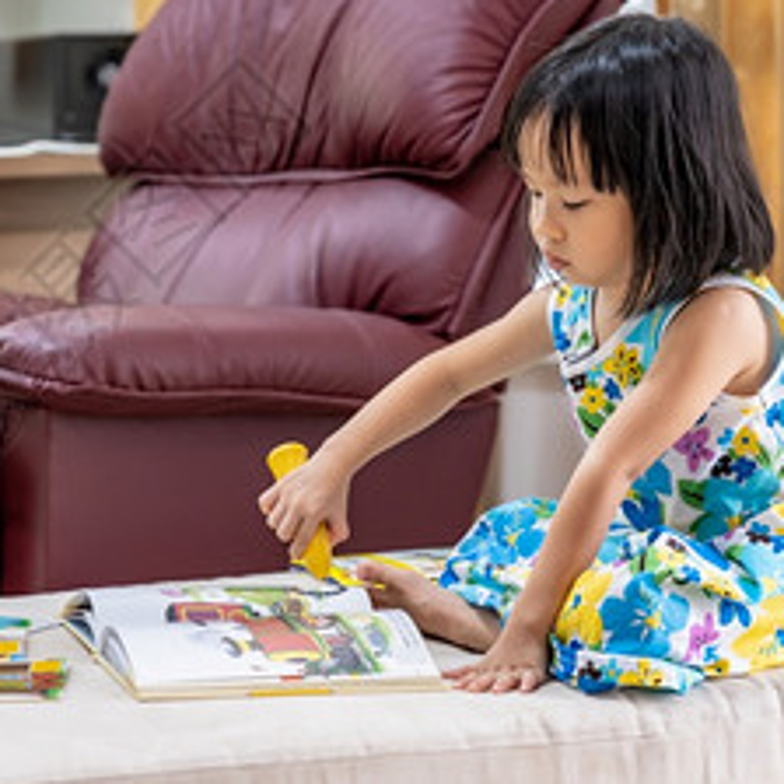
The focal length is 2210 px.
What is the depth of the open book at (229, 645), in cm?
163.9
